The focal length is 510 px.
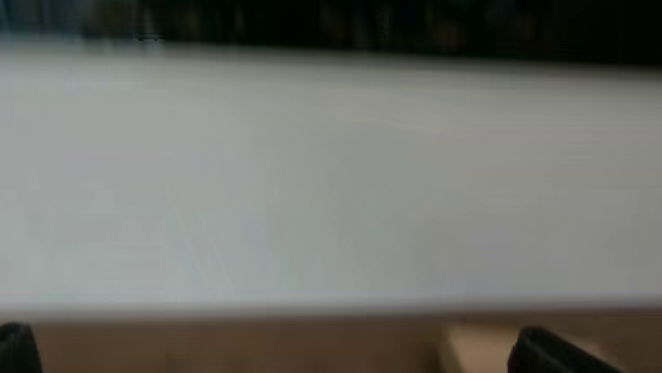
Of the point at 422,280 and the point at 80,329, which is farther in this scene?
the point at 422,280

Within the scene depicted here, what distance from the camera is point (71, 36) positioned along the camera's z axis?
0.57 meters

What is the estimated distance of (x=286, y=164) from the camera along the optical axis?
67.0cm

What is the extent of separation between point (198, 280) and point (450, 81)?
0.44m

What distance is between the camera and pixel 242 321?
2.488 ft

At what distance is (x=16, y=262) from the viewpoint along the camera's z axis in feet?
2.13

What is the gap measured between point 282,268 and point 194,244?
0.443ft

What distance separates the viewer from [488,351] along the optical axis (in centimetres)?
65.9

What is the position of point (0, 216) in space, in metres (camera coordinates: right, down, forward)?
(-0.427, 0.039, 0.614)

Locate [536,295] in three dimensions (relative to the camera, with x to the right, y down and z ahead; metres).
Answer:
(0.336, 0.178, 0.890)

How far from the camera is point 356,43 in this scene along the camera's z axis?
655mm

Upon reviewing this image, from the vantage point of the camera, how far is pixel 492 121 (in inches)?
27.92

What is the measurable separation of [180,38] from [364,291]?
463 millimetres

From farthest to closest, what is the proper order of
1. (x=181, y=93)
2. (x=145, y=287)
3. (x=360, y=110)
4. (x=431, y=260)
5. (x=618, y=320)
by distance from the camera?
(x=618, y=320), (x=431, y=260), (x=145, y=287), (x=360, y=110), (x=181, y=93)

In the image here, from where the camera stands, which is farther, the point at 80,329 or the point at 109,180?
the point at 80,329

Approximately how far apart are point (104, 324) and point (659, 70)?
0.88m

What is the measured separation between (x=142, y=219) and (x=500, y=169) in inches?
19.74

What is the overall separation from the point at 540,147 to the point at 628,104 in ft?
0.42

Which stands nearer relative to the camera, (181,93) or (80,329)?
(181,93)

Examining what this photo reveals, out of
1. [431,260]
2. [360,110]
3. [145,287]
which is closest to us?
[360,110]

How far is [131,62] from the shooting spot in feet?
1.92

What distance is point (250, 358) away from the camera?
0.70m

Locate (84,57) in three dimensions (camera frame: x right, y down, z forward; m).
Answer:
(-0.294, -0.154, 0.573)
